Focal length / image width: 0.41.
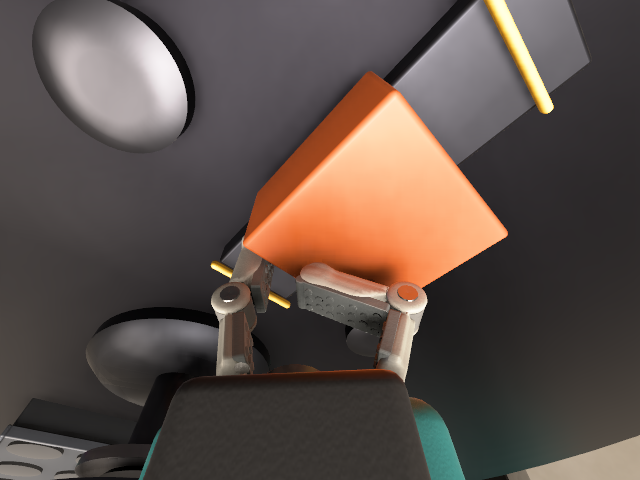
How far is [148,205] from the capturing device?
0.15 metres

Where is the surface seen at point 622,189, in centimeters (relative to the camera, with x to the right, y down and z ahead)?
(16.6, -2.8, 15.2)

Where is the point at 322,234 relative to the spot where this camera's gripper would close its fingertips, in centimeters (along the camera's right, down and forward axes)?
(0.6, -0.9, -2.2)

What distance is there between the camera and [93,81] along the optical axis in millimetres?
102

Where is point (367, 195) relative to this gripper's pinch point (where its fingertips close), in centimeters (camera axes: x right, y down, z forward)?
(2.1, -2.2, -3.1)

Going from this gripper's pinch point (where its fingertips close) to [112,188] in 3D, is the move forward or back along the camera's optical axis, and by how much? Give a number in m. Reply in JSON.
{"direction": "forward", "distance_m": 0.022}

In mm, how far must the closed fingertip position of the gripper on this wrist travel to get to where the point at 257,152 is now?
56

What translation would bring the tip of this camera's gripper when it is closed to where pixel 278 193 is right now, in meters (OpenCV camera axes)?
(-0.009, -0.024, -0.020)

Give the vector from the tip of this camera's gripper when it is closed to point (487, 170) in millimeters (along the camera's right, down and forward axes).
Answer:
(91, -43, 23)

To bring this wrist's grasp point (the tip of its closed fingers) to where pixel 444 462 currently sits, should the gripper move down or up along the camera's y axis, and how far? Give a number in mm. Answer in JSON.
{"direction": "down", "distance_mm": 30}

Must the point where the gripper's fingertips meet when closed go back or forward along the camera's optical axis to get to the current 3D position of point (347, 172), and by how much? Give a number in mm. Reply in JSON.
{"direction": "back", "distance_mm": 36}

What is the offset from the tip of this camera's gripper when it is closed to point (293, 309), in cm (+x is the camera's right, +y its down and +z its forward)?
(-1.4, 4.4, 8.6)

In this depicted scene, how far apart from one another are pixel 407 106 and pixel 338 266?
0.06m

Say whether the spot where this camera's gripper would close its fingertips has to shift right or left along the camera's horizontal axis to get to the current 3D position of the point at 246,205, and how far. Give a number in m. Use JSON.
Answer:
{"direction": "left", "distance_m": 0.034}

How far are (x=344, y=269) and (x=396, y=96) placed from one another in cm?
6.2

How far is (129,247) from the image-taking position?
165 millimetres

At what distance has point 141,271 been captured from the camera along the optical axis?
0.18m

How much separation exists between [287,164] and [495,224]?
0.267 feet

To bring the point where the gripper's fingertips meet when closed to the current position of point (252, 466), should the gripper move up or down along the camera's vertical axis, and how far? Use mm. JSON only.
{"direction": "down", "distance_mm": 17}

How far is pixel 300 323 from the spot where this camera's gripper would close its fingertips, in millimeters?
113
